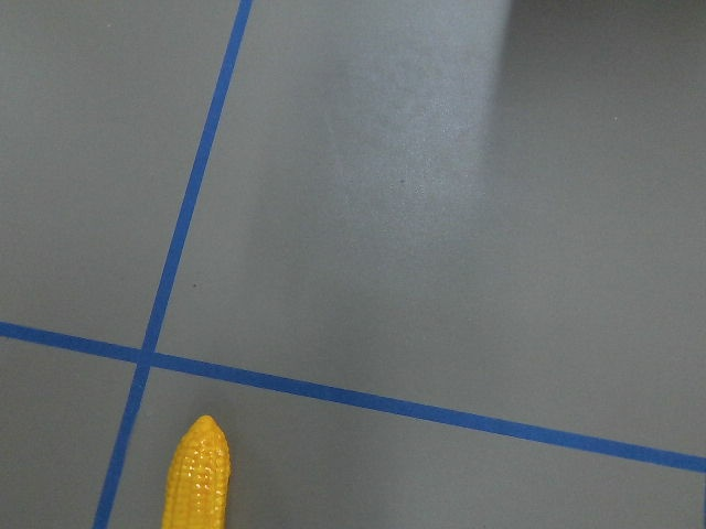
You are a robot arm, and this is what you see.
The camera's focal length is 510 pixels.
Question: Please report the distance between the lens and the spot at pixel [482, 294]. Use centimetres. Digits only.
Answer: 37.1

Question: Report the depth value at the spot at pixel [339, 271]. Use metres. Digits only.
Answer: 0.376

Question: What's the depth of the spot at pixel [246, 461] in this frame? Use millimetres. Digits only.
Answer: 349

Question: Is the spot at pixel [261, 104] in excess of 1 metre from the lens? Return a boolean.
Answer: False

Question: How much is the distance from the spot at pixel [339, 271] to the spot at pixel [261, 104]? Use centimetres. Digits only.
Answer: 14.9

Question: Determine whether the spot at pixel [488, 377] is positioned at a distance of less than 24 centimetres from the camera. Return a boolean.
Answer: False

